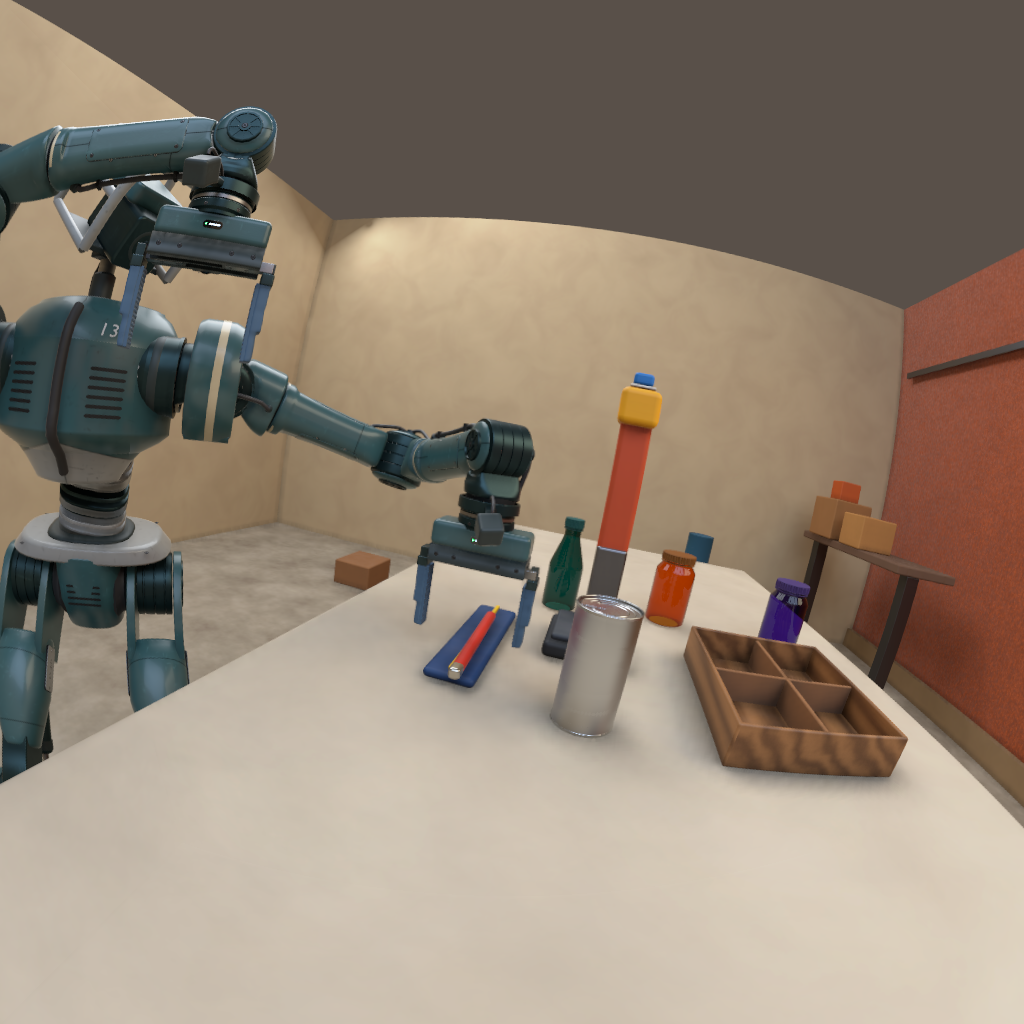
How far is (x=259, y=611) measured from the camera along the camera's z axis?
2342mm

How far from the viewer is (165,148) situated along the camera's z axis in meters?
0.276

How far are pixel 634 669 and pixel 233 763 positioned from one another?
50.3 centimetres

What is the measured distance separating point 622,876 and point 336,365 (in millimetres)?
4431

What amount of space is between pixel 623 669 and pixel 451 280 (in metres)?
4.011

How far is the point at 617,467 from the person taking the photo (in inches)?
25.61

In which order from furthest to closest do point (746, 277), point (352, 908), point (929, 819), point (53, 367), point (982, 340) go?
point (746, 277) → point (982, 340) → point (53, 367) → point (929, 819) → point (352, 908)

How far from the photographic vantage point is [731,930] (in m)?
0.207

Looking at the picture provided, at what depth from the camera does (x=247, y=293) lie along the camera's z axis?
126.03 inches

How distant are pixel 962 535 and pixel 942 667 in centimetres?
85.3

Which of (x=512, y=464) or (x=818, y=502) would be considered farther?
(x=818, y=502)

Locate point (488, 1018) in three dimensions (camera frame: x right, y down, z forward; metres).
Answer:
(-0.011, 0.246, 0.146)

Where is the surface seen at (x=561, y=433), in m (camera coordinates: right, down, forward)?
(0.385, -0.611, 3.760)

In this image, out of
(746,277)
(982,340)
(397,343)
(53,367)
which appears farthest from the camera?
(397,343)

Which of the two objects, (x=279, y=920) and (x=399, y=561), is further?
(x=399, y=561)

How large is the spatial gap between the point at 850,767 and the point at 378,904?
1.528ft

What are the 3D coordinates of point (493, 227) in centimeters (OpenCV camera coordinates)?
(-15.8, -242.2, 368.2)

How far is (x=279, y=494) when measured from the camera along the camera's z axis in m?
4.300

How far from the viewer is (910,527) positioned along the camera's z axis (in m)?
2.843

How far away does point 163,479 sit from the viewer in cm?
283.4

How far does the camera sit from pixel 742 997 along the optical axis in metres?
0.153

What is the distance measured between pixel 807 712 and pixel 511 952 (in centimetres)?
41.5
